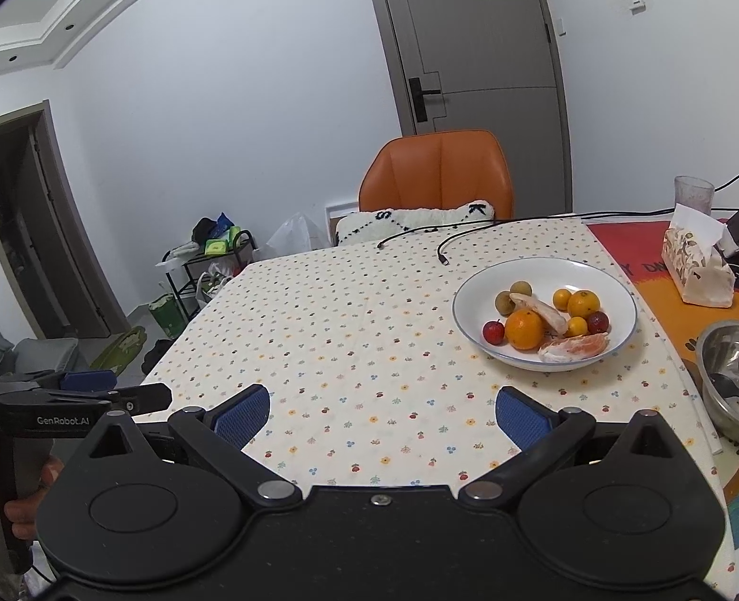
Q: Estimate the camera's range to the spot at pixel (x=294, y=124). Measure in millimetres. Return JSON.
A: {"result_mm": 1725}
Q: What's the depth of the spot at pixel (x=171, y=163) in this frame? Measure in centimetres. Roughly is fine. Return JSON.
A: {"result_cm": 191}
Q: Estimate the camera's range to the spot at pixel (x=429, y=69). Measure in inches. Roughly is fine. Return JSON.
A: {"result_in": 58}
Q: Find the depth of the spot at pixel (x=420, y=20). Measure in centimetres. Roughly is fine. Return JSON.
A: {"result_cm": 134}
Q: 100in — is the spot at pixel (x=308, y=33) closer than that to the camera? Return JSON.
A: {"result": true}
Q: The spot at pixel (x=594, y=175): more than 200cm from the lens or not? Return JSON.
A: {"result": false}
